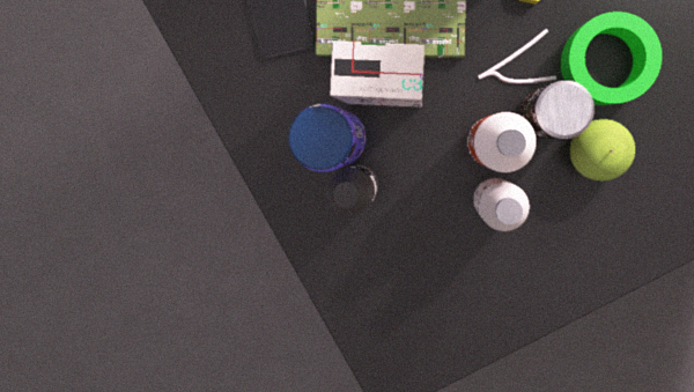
(1) Along the viewing direction, how far away is the bottle near column 501, row 204? Use inches. Reply in plain English.
Solution: Close to 26.6 inches.
(2) Along the viewing direction, how far away is the spot at pixel column 507, row 101? Use inches. Reply in plain English.
Solution: Close to 31.3 inches.
(3) Along the viewing direction, how far away is the can near column 559, row 110? Use inches. Reply in plain English.
Solution: Close to 26.4 inches.
(4) Along the viewing direction, how far away is the spot at pixel column 494, row 125? Use inches. Reply in plain English.
Solution: Close to 26.3 inches.
(5) Along the viewing direction, how far away is the spot at pixel column 655, row 47? Use inches. Reply in plain English.
Solution: Close to 28.3 inches.
(6) Along the viewing direction, how far away is the spot at pixel column 571, row 349? Use inches. Reply in plain English.
Solution: Close to 60.1 inches.
